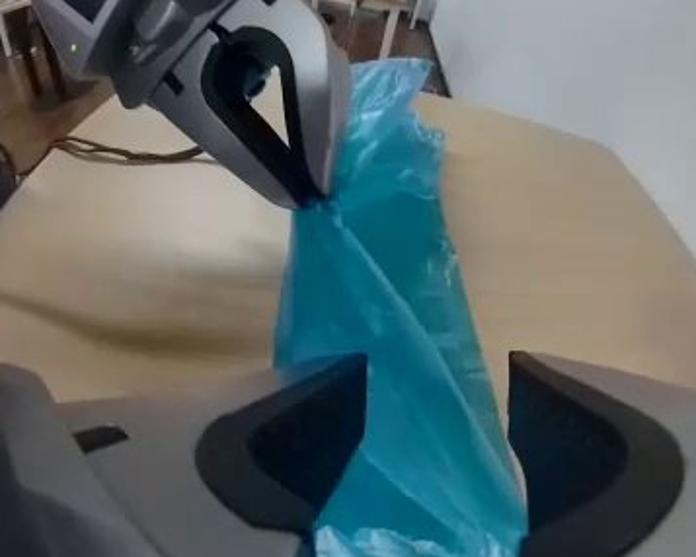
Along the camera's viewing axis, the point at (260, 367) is 21.6 centimeters out.
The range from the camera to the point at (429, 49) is 269.3 centimeters.
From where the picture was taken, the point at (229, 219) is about 27.9 centimeters away.
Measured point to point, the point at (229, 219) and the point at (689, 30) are 90.4 centimeters apart.
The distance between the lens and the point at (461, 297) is 24.8 centimeters.
